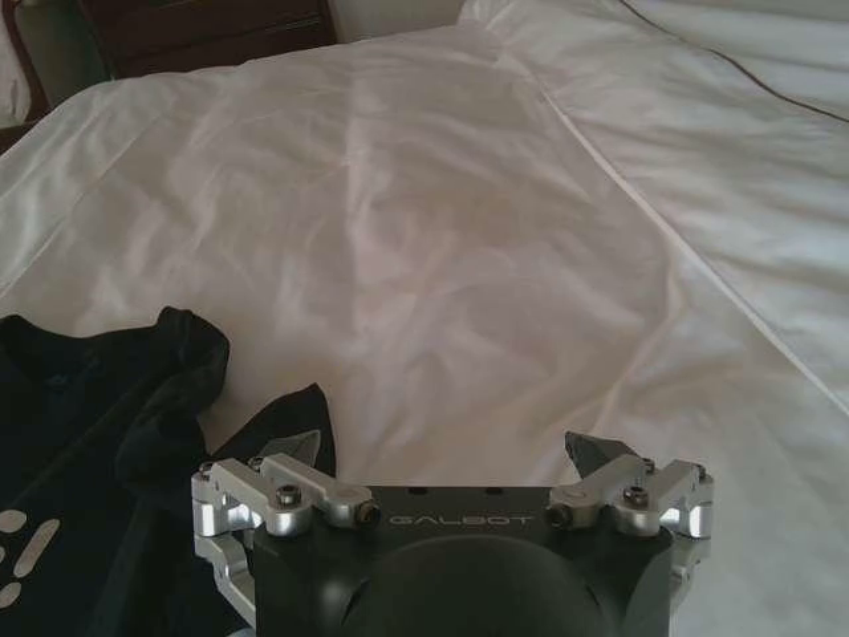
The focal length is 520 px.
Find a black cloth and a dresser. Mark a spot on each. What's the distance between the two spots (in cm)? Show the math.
Black cloth: pixel (101, 438), depth: about 36.8 cm
Dresser: pixel (146, 36), depth: about 249.9 cm
Difference across the image: about 183.5 cm
Depth difference = 249.9 - 36.8 = 213.1 cm
Straight-line distance = sqrt(difference across the image^2 + depth difference^2) = sqrt(183.5^2 + 213.1^2) = 281.2 cm
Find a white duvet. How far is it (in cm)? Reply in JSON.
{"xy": [528, 222], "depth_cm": 50.3}
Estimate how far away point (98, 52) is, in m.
2.54
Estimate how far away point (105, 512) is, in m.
0.33
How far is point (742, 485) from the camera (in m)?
0.27
